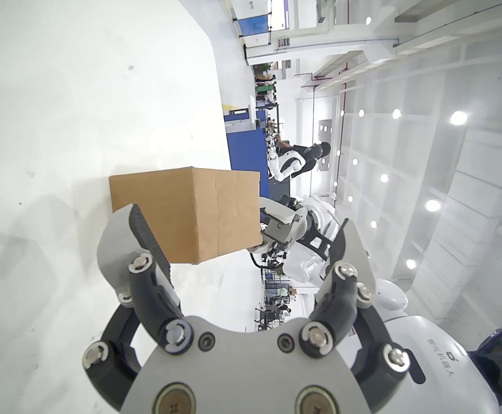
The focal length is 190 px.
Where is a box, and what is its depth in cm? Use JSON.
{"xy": [201, 215], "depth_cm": 16.5}
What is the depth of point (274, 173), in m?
2.449
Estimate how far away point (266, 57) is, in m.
5.439
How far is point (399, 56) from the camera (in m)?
4.525
